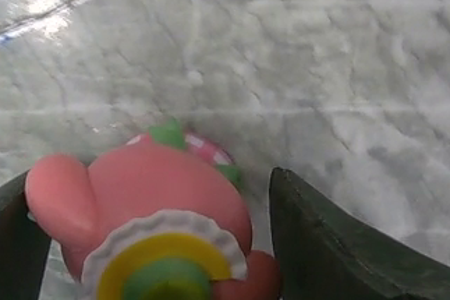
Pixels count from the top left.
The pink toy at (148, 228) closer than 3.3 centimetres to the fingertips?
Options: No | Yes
No
